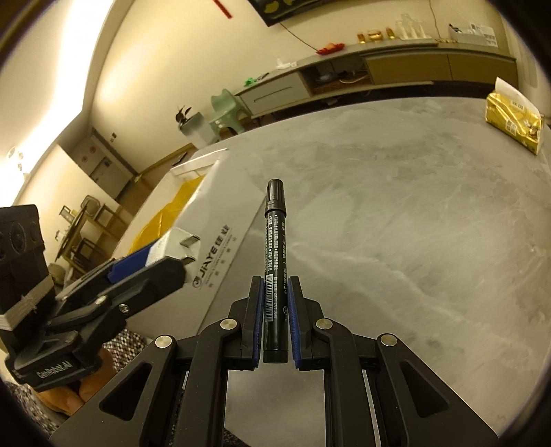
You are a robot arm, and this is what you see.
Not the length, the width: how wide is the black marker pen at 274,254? approx. 0.013 meters
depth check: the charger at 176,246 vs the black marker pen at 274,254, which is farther the black marker pen
